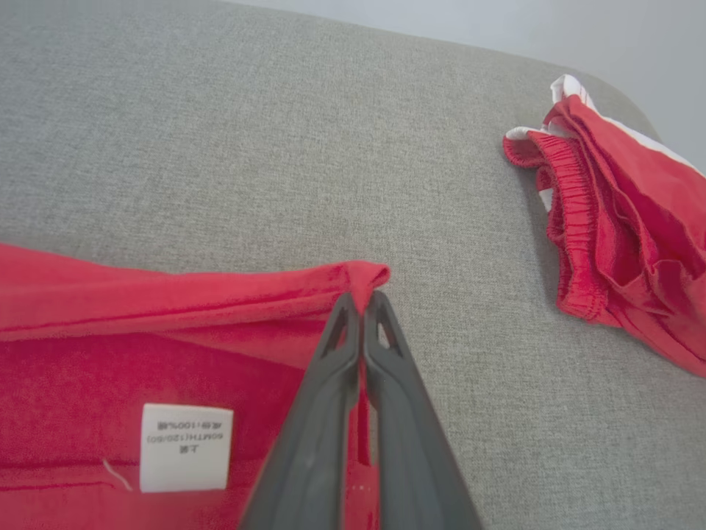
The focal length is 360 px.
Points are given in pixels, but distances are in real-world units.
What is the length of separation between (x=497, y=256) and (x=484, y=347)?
0.177ft

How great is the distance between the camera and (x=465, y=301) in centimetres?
17.5

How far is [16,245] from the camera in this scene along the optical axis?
154mm

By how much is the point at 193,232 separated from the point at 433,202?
0.124 m

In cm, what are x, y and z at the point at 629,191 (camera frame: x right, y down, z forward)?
(12.4, -3.3, 15.6)

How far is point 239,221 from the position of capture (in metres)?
0.177

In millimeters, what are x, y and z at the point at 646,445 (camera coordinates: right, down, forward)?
(139, 85, 155)

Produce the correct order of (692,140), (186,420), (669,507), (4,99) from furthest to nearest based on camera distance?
1. (692,140)
2. (4,99)
3. (669,507)
4. (186,420)

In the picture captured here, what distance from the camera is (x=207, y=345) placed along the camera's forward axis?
0.141m

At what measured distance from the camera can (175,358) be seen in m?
0.140

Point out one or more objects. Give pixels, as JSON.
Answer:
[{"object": "garment", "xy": [51, 309]}]

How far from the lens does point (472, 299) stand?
0.176 meters

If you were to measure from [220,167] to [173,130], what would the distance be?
0.036 meters

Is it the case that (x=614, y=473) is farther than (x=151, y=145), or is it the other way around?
(x=151, y=145)

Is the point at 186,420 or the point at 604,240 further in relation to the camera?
the point at 604,240

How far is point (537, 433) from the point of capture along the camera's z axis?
14.9 centimetres

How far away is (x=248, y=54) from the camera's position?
0.832 feet
